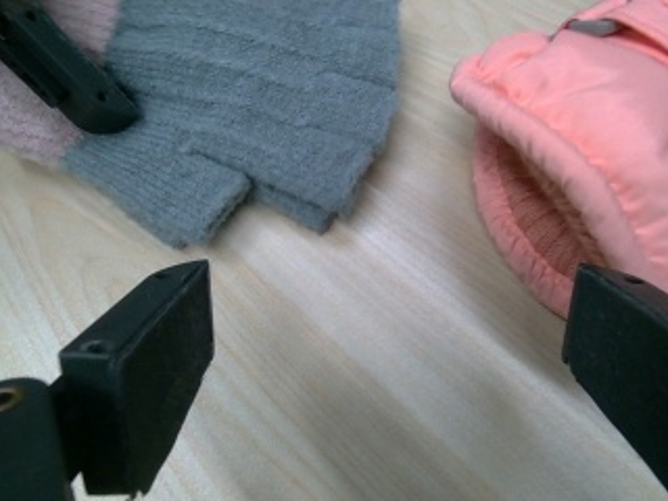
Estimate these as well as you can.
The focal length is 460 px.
**the depth at the padded pink ski glove at [621, 134]?**
9.7 cm.

**Please give distance of the padded pink ski glove at [621, 134] from pixel [414, 318].**
7.0 cm.

**What depth does the camera see pixel [629, 345] at?**
7.3 cm.

**Could you estimate how far pixel [470, 101] is from the camera?**
11.9 cm.

